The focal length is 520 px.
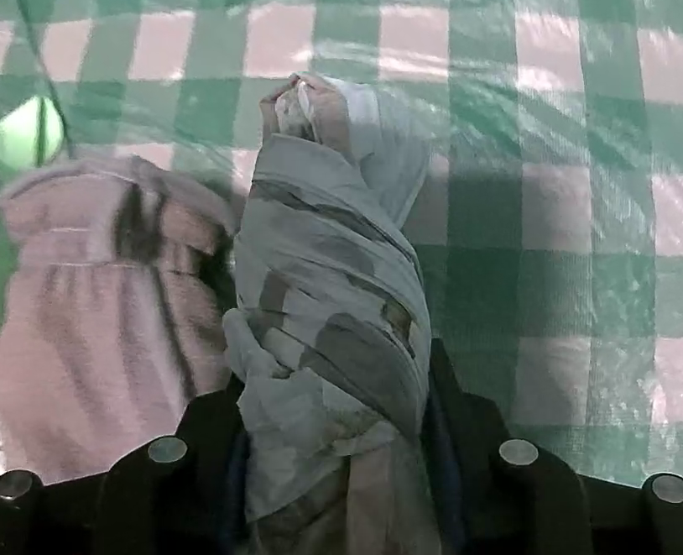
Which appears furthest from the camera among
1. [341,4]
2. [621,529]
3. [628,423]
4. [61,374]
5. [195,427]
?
[341,4]

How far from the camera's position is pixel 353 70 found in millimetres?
207

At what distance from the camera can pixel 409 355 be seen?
0.10 m

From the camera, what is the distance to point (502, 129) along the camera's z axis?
0.653ft

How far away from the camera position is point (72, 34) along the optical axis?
221mm

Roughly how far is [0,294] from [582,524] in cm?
24.0

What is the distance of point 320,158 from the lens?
0.11 metres

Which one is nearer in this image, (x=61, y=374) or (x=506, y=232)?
(x=61, y=374)

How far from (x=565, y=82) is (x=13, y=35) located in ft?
0.93

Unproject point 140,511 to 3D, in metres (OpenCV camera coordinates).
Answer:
(-0.029, 0.035, 0.066)

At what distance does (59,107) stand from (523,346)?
238mm

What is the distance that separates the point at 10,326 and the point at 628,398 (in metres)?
0.23

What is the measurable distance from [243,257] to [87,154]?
5.99 inches

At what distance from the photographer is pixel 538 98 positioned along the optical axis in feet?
0.65

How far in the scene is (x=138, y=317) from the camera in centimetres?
15.1

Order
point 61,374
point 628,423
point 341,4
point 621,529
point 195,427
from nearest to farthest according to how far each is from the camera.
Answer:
point 621,529, point 195,427, point 61,374, point 628,423, point 341,4

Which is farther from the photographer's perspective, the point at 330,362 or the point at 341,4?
the point at 341,4

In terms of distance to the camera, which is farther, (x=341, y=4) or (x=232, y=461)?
(x=341, y=4)

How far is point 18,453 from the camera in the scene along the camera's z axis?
13.9 cm

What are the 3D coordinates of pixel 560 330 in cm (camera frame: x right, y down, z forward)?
(8.5, 2.2, 18.9)

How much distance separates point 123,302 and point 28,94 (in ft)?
0.50

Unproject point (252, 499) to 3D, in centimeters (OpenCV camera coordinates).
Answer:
(-1.5, 3.9, 8.3)

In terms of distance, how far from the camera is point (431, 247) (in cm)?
20.0
